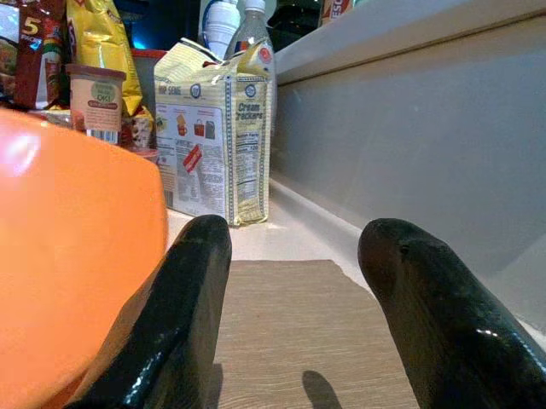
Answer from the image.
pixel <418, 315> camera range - 7.1 cm
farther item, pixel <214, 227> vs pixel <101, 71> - Pixel <101, 71>
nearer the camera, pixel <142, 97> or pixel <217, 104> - Pixel <217, 104>
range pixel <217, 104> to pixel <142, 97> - 15.8 cm
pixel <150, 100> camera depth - 46.4 cm
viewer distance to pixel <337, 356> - 18.9 cm
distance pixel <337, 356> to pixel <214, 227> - 13.6 cm
